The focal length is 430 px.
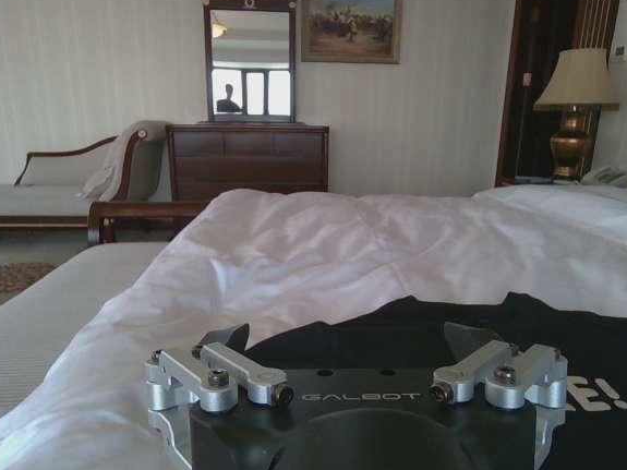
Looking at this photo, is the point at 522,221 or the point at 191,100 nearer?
the point at 522,221

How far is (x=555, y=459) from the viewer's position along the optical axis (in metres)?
0.380

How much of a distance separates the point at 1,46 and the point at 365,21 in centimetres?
277.7

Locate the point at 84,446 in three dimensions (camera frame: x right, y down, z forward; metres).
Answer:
(-0.170, 0.158, 0.323)

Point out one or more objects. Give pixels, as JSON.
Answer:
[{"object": "black cloth", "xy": [519, 348]}]

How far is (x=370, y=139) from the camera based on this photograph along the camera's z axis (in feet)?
12.008

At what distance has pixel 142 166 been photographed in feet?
9.869

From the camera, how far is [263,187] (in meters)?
3.197

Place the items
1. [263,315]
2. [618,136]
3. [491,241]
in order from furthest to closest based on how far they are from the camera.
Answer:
[618,136] → [491,241] → [263,315]

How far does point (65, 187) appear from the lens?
3266 millimetres

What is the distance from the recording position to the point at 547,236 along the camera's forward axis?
3.504 ft

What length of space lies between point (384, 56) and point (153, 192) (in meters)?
2.153

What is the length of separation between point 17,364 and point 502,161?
3.704 meters

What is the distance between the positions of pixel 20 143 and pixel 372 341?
385.3 centimetres

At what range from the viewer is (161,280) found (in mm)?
687

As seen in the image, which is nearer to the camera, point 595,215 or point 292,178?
point 595,215

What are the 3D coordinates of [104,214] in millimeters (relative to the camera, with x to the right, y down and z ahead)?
(-812, -81, 1685)

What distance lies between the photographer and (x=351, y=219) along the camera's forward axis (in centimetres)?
124.2
